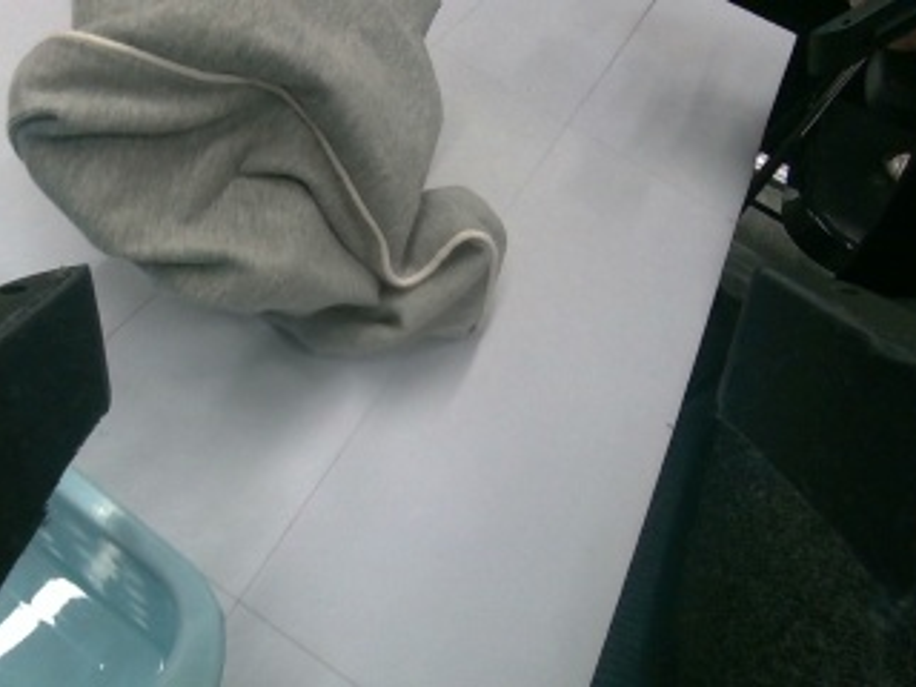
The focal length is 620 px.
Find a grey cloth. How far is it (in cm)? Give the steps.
Position in the image: (224, 121)
Opposite edges: (32, 176), (425, 176)
Size in the image = 425 - 32 = 393 px
Physical size ~ 11.5 cm
Depth = focal length * physical size / size in the image = 620 * 11.5 / 393 = 18.1 cm
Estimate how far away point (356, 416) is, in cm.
22.9
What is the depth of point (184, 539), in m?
0.192
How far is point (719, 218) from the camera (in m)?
0.343
